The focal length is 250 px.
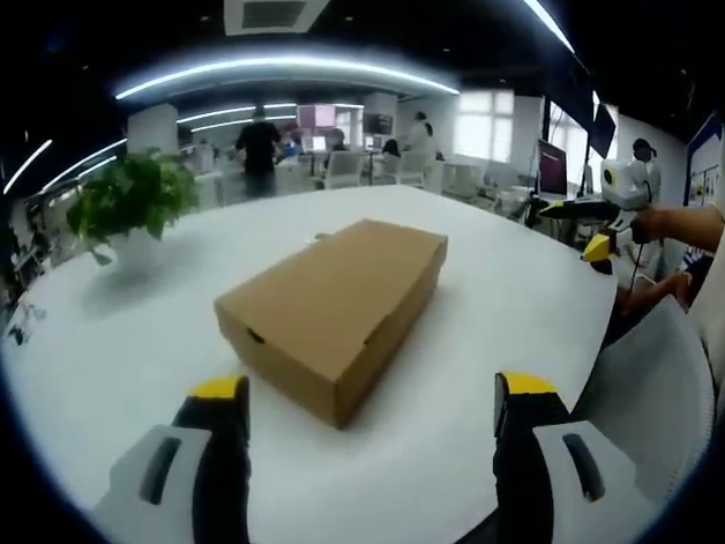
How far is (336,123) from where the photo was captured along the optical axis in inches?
124.58

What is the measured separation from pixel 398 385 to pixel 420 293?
0.114 m

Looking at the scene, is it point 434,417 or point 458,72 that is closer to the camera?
point 434,417

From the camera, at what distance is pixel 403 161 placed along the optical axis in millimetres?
3091

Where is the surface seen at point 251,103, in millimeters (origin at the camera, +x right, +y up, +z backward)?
(-2591, 3815, -4157)

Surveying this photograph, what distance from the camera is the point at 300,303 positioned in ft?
0.711

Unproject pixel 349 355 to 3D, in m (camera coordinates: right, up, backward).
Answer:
(-0.010, -0.058, -0.165)

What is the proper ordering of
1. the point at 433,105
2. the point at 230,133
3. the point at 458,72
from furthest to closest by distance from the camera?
the point at 433,105
the point at 230,133
the point at 458,72

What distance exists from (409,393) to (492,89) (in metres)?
5.849

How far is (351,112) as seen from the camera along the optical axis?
15.745 ft

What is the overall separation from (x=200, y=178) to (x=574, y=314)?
11.112 feet

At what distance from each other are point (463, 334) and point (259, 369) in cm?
25.7

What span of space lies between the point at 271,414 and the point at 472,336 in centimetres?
26.4

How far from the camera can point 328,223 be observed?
0.695 meters

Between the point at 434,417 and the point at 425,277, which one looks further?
the point at 425,277

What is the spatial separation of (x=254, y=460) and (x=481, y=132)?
5.752 m

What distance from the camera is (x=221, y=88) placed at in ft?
11.032

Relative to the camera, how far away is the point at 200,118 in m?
3.782

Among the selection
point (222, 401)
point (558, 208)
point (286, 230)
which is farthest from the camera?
point (286, 230)

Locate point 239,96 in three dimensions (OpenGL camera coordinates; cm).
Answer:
(-284.8, 395.2, -394.6)

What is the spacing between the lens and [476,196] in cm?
443.9

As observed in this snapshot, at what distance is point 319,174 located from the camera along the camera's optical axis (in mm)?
2923

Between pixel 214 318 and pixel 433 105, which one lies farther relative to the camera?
pixel 433 105
